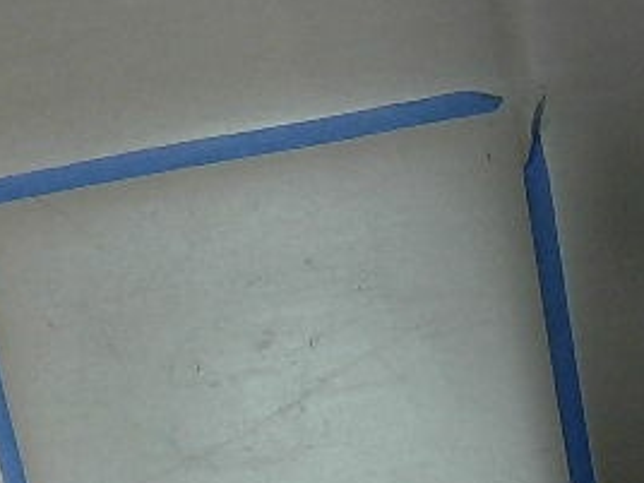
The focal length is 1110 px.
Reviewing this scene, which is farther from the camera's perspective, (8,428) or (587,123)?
(8,428)

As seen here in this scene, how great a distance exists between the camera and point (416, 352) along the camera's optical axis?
0.452 meters

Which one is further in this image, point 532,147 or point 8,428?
point 8,428

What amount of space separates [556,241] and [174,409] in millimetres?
174

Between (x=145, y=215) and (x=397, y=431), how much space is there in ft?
0.445

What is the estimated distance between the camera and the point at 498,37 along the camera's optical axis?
0.437 m

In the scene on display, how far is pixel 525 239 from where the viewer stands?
44.1cm

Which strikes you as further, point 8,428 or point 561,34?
point 8,428

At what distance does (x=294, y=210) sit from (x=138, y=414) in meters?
0.110

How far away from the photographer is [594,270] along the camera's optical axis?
0.437 m

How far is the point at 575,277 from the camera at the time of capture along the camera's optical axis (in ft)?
1.439

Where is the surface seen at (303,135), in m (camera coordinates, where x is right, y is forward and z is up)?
(-0.007, 0.453, 0.042)

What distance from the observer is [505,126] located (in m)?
0.439

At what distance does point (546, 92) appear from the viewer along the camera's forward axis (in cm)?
43.5

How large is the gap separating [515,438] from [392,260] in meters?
0.089

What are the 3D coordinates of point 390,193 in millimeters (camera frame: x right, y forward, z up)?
(28, 449, 19)

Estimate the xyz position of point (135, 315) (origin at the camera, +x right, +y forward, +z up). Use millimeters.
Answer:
(-76, 471, -31)

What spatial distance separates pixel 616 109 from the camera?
1.415 feet

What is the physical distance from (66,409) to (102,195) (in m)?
0.092

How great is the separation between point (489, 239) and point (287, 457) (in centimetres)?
12.5

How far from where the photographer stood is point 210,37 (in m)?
0.456
